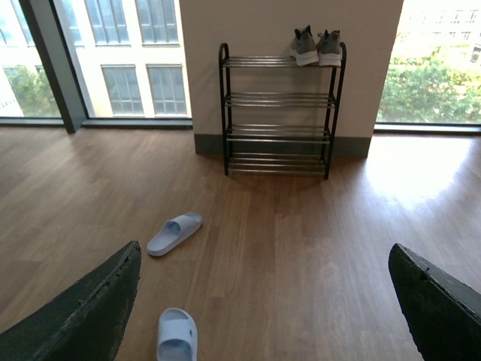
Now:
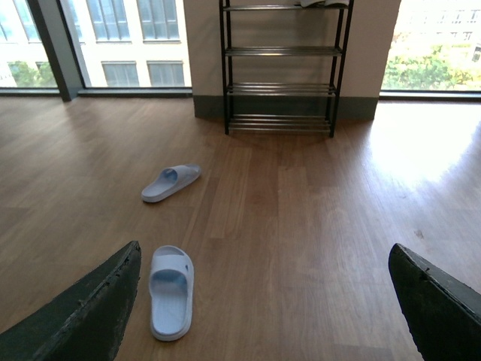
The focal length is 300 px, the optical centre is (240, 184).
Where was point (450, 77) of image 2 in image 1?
[449, 78]
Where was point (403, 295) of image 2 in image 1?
on the gripper
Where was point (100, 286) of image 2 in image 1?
on the gripper
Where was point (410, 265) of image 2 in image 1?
on the gripper
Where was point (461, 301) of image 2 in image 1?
on the gripper
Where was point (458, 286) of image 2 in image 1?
on the gripper
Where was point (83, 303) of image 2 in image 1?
on the gripper
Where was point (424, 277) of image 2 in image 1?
on the gripper
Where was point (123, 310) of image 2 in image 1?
on the gripper
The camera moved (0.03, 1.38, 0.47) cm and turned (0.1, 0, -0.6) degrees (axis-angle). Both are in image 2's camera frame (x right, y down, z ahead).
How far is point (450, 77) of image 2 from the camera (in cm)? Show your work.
Match in image 1: (449, 78)
Lens distortion: small
Without the rotation = (449, 78) rotated by (-0.1, 0, 0.6) degrees = (450, 81)
Disparity in y = 81 - 77 = 4 px, too small to triangulate
Depth by eye ≈ 171.1 cm
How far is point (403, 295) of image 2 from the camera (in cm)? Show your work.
Match in image 1: it moves with the camera, so can't triangulate
Depth by eye ≈ 9.0 cm
